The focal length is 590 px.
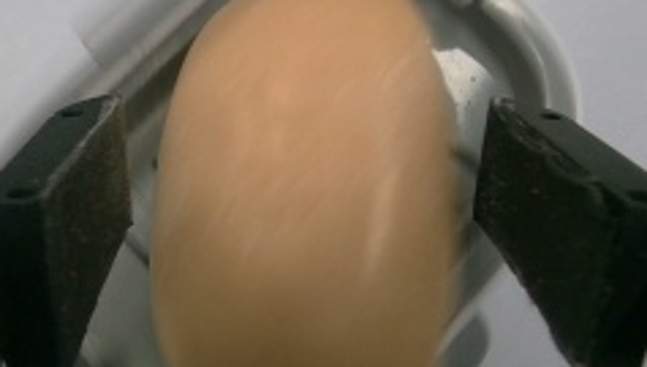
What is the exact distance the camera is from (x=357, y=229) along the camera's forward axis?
78mm

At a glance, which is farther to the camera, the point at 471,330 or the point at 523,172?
the point at 471,330

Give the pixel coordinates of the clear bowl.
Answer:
(520, 42)

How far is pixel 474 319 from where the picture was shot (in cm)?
16.5

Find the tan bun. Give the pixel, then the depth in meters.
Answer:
(303, 221), 0.078 meters

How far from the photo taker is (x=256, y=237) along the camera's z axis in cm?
7.8

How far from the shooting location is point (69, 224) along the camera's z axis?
0.076 m

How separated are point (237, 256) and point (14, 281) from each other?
0.028m

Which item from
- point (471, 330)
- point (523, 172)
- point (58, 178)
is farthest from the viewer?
point (471, 330)

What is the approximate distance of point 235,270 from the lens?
78 mm

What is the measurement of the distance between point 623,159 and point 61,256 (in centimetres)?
7.7

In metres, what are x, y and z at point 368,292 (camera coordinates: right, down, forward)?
(0.006, 0.014, 0.078)

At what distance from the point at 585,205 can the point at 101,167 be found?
69 millimetres

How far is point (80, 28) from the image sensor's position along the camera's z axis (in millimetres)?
166

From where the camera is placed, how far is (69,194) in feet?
0.251

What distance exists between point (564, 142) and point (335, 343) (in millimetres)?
45

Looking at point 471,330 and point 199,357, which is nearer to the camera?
point 199,357

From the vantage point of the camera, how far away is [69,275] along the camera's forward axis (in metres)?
0.077

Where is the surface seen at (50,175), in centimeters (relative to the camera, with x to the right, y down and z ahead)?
(-3.5, -0.1, 7.4)
